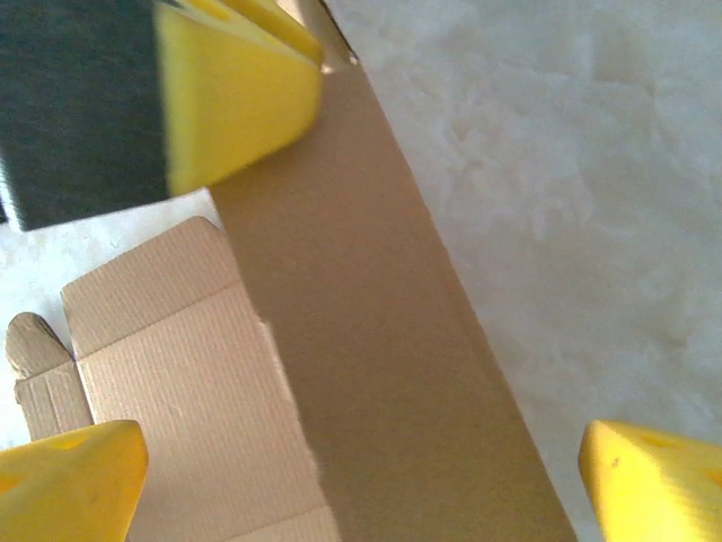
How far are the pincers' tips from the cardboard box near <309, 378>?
The gap is 2 cm.
